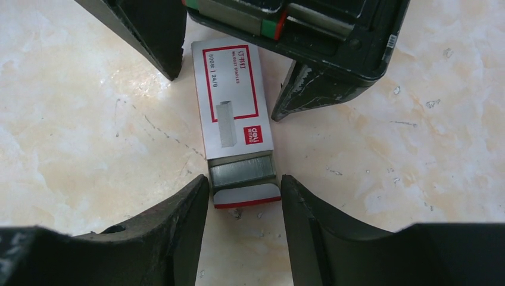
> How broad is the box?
3.8cm
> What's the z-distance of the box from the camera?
14.6cm
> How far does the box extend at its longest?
9.6cm
